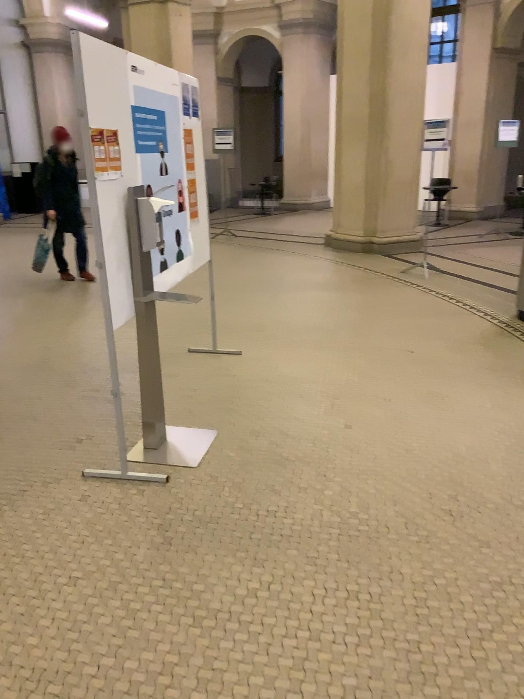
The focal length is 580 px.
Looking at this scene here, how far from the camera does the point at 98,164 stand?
2451mm

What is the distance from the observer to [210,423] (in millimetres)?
3352

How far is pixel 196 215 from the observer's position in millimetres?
3977

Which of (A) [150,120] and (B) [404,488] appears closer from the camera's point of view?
(B) [404,488]

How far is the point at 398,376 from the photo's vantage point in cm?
393

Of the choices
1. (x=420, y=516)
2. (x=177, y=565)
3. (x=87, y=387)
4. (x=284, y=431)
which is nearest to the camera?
(x=177, y=565)

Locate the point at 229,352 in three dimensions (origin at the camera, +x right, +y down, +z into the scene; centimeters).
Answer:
(-24, 8, 443)

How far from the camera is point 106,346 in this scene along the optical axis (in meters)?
2.56

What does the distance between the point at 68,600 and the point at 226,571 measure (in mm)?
569

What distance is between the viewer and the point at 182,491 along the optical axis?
2.69 m

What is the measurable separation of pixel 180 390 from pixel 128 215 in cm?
145

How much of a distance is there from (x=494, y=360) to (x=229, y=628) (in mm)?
3066

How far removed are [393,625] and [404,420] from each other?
5.04ft

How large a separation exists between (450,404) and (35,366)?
291cm

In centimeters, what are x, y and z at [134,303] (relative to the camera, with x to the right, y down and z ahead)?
(-61, -19, 279)

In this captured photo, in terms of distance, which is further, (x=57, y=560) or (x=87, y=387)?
(x=87, y=387)

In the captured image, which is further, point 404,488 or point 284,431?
point 284,431

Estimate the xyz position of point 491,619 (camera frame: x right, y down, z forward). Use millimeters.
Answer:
(767, 925, 1929)

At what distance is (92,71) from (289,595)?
2184 mm

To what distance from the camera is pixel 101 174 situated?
2.47m

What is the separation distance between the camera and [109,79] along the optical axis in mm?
2432

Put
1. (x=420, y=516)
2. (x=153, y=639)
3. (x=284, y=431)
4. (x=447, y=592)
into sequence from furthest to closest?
1. (x=284, y=431)
2. (x=420, y=516)
3. (x=447, y=592)
4. (x=153, y=639)

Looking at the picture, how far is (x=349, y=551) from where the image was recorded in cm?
227
